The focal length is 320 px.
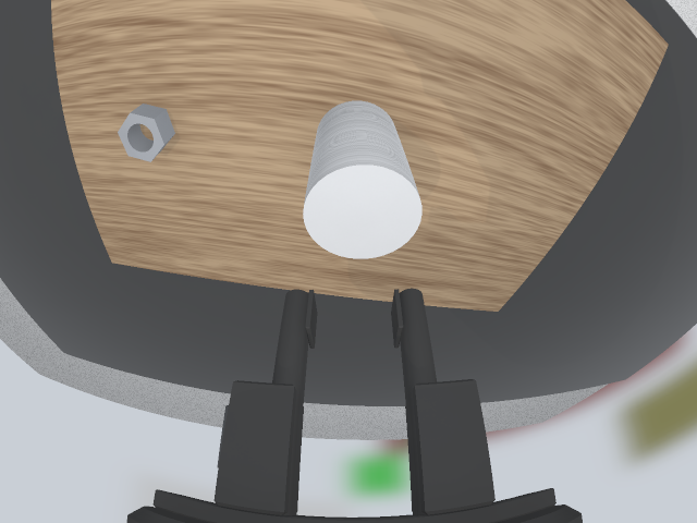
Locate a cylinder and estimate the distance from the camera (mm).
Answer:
(359,184), 119 mm

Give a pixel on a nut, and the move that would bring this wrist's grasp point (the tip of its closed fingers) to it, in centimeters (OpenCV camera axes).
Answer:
(138,138), offset (-14.3, -9.8, 4.1)

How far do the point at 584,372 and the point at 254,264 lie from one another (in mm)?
711

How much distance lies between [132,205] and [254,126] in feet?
0.428

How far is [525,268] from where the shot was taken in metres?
0.277

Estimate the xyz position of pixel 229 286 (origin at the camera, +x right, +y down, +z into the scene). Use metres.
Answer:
(-0.116, 0.024, 0.291)

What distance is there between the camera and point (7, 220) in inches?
8.28

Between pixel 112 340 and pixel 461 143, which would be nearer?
pixel 461 143

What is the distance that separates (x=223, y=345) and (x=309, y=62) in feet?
1.148

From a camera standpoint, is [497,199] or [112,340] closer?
[497,199]

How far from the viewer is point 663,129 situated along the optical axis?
0.154m

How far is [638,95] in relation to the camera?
14.0cm

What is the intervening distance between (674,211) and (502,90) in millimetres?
285

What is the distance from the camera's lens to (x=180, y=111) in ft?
0.540

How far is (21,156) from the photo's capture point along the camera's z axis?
163 mm

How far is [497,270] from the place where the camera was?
27.8 centimetres

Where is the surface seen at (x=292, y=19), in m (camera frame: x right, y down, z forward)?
(-0.030, -0.128, 0.131)

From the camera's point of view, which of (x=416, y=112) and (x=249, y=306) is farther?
(x=249, y=306)

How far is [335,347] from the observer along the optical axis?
14.90 inches
